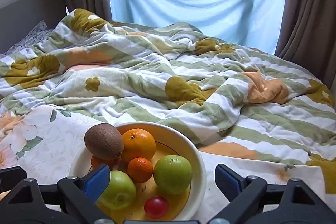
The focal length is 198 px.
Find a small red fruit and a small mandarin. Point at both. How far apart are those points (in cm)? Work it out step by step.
Small red fruit: pixel (156, 207), depth: about 23.1 cm
Small mandarin: pixel (139, 170), depth: about 25.1 cm
Offset in the image plane: about 4.9 cm
Depth offset = 25.1 - 23.1 = 2.0 cm
Straight-line distance = sqrt(offset in the image plane^2 + depth offset^2) = sqrt(4.9^2 + 2.0^2) = 5.3 cm
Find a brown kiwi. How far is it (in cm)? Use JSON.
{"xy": [104, 141], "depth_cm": 25.3}
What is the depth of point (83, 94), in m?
0.720
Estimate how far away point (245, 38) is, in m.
1.208
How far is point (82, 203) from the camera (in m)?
0.069
